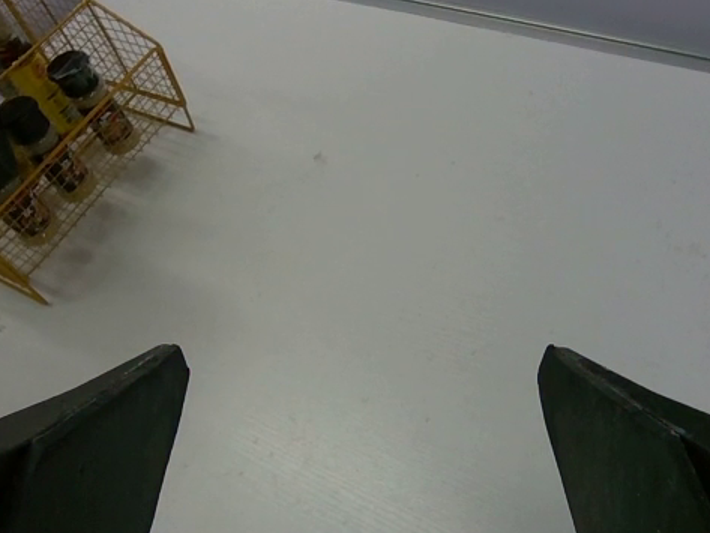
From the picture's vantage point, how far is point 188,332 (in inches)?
21.08

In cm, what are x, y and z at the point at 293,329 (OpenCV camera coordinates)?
(-5.4, 5.6, 52.4)

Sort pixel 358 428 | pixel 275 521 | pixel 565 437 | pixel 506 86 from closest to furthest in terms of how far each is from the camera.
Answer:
pixel 565 437, pixel 275 521, pixel 358 428, pixel 506 86

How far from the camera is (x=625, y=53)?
694mm

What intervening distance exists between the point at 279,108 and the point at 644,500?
64.5 cm

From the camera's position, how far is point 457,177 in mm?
596

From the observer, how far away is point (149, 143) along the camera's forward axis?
2.227 ft

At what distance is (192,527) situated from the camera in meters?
0.442

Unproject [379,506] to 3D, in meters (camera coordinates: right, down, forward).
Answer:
(0.018, 0.178, 0.435)

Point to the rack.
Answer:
(138, 66)

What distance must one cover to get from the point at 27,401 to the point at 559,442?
0.516 m

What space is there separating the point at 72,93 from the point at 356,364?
14.40 inches

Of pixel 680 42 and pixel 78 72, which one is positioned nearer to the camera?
pixel 78 72

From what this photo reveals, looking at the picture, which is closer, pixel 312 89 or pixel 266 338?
pixel 266 338

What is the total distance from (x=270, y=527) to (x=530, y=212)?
1.179 feet

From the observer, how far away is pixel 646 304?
49.6 cm

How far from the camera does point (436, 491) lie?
0.435 m

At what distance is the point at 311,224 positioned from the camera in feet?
1.923
